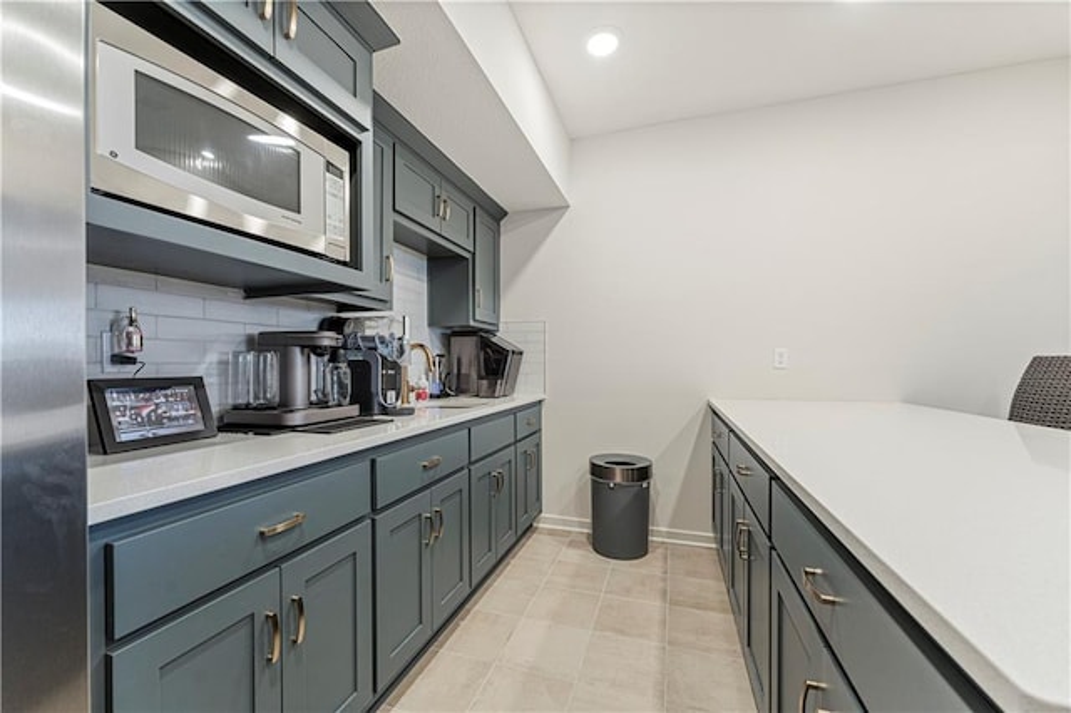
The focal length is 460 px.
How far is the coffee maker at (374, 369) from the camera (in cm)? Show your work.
Opposite edges: (378, 334), (378, 415)
True size ≈ 32.8 cm
Apparent size = 415 - 334 = 81 px
Distance = focal length × true size / apparent size = 460 × 32.8 / 81 = 186.3 cm
